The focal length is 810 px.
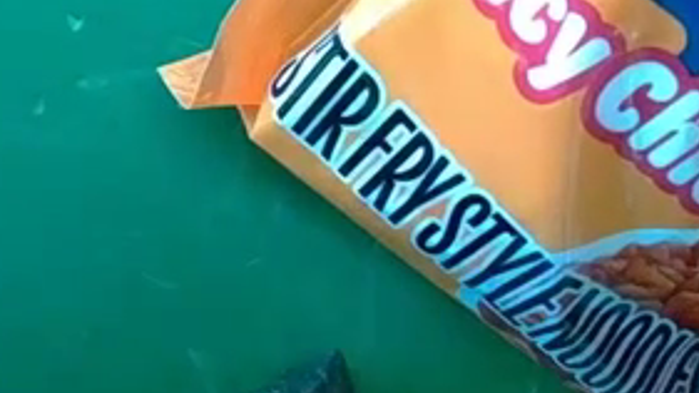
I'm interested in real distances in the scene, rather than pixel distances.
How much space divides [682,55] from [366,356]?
0.165 ft

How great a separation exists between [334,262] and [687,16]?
0.048 meters

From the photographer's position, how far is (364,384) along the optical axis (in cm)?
9.7

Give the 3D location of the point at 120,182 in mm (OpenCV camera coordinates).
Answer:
(-26, -1, 96)

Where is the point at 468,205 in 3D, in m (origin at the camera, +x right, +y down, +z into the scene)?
(0.012, 0.001, 0.081)

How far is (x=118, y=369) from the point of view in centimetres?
9.5

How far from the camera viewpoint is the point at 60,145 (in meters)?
0.095

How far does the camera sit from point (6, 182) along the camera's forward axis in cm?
9.4

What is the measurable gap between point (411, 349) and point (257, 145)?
0.104 feet

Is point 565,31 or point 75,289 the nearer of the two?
point 565,31

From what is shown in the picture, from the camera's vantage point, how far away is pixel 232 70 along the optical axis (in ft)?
0.287

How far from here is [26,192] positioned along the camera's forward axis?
9.5cm

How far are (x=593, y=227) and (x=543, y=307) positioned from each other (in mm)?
12

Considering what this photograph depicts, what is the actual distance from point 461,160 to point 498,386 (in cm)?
3.4

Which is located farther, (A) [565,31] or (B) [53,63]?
(B) [53,63]

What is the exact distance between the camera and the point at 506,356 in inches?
3.85

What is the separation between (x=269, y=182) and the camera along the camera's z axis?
95 millimetres

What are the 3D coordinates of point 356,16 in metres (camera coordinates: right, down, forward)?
(0.001, -0.017, 0.077)

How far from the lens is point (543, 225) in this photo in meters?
0.081
